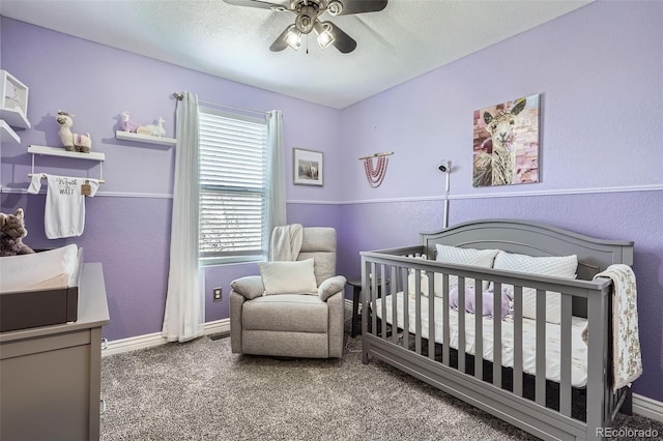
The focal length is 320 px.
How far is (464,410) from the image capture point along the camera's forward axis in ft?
5.90

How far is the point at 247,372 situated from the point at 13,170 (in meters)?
2.13

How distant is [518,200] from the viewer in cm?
234

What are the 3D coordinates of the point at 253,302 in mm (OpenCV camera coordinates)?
(-591, 622, 2406)

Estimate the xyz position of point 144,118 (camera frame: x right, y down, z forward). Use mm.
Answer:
(-1564, -853, 2664)

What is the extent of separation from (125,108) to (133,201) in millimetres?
753

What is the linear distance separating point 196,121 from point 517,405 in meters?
3.06

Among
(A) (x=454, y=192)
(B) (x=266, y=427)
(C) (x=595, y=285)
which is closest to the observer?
(C) (x=595, y=285)

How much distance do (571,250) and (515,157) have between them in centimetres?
75

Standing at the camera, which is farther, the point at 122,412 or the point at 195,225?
the point at 195,225

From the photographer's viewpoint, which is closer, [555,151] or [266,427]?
[266,427]

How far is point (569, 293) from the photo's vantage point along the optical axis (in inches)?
54.7

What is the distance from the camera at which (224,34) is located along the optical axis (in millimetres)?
2320

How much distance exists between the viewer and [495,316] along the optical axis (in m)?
1.62

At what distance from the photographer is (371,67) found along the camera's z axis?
284 cm

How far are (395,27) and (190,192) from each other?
82.7 inches

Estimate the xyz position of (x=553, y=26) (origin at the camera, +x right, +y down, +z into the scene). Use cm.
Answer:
(150, -131, 215)

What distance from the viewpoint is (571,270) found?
1881 mm

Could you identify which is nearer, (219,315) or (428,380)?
(428,380)

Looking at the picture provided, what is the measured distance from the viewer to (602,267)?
1864mm

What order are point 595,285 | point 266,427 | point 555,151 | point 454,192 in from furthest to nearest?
point 454,192 → point 555,151 → point 266,427 → point 595,285

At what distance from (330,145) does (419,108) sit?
1199 millimetres

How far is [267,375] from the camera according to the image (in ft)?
7.18
